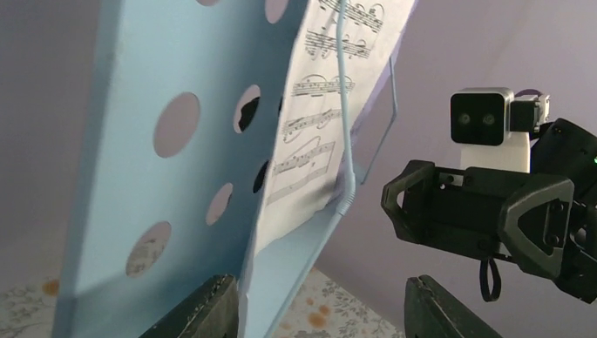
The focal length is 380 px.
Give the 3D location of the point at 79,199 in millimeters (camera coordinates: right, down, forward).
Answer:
(-53, 7, 93)

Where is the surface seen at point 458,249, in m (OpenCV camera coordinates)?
(0.120, 0.060, 0.278)

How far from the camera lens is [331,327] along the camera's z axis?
2.708ft

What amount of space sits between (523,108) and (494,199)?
0.229ft

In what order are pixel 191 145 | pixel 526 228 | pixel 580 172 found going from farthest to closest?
pixel 580 172 > pixel 526 228 > pixel 191 145

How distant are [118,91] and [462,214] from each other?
10.40 inches

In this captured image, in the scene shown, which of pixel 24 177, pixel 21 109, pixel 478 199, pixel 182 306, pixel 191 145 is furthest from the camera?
pixel 24 177

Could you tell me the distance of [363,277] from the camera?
3.218 feet

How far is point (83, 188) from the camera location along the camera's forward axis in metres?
0.09

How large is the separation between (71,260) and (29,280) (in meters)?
0.74

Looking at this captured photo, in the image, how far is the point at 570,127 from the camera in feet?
0.99

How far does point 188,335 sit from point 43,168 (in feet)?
2.17

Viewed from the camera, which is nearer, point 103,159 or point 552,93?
point 103,159

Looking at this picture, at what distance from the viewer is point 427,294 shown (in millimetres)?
77

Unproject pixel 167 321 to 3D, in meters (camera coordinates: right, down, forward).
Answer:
(-0.023, 0.027, 0.069)

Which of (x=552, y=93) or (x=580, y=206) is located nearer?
(x=580, y=206)

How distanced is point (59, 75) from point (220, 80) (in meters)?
0.55

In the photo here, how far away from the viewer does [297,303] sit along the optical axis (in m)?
0.86

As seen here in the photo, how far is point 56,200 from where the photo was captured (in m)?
0.65

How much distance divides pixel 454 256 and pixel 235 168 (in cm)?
82.2

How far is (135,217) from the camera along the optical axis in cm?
10.8

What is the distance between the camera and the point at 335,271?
3.281ft

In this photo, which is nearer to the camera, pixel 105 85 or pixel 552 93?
pixel 105 85
